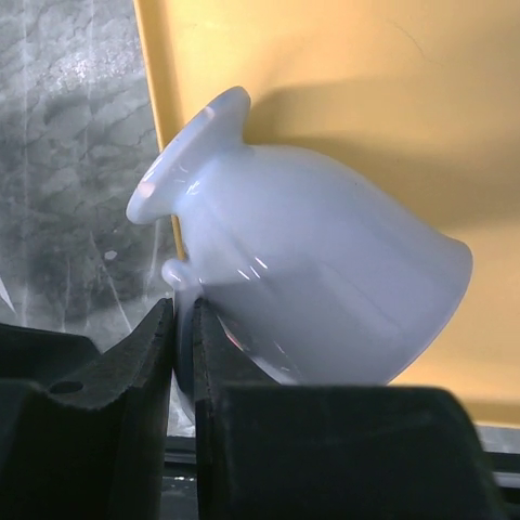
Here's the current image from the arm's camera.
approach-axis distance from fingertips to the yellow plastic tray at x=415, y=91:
7.3 cm
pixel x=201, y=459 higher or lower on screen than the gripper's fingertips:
Lower
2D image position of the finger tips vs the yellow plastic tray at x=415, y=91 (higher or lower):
Lower
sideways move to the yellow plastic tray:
Right by 8.8 cm
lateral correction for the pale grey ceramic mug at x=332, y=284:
Right
